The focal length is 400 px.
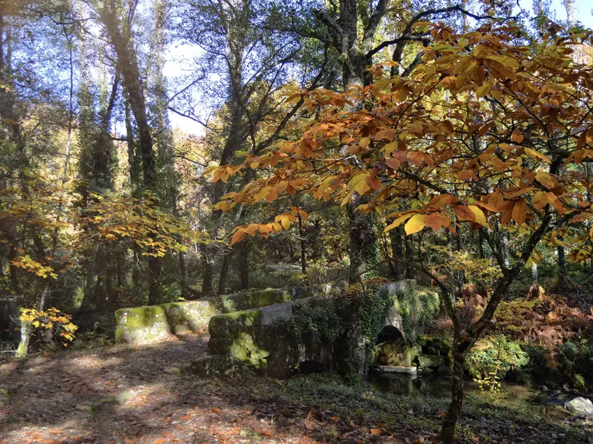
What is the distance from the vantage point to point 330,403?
5.95 meters

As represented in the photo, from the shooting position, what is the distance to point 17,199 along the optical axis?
899 cm

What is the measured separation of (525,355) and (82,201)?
13848 mm

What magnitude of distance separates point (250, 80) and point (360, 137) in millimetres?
11467

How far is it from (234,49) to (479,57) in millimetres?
12190

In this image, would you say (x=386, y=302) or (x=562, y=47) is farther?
(x=386, y=302)

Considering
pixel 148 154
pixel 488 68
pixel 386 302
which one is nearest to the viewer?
pixel 488 68

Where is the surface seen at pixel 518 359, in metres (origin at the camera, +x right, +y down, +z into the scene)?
(6.52, 4.05, 11.65)

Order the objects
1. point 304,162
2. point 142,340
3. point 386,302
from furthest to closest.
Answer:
point 386,302
point 142,340
point 304,162

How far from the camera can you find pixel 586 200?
2227 millimetres

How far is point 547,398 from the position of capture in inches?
393

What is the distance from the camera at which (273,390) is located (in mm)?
6566

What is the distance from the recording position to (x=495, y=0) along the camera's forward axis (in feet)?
27.9

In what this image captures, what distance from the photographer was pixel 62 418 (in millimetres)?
4971

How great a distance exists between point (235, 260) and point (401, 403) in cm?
1197

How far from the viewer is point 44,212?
909 centimetres

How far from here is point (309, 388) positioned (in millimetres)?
7009

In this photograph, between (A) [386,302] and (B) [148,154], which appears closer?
(A) [386,302]

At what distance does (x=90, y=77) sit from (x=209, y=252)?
8.43 metres

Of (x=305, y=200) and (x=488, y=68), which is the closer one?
(x=488, y=68)

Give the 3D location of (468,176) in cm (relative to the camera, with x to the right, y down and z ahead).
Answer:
(104, -28, 240)

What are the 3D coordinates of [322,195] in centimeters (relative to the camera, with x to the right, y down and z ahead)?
(18, -17, 264)

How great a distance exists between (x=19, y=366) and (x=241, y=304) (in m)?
5.27
